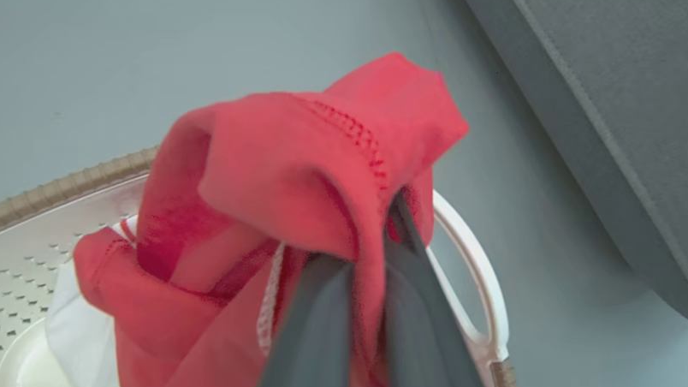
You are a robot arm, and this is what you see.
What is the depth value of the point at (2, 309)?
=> 25.6 centimeters
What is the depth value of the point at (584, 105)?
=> 32.3 centimeters
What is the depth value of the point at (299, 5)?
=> 43.8 centimeters
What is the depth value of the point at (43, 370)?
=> 30.0 centimeters
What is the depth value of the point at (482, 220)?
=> 41.6 centimeters
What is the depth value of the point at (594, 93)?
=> 31.2 centimeters
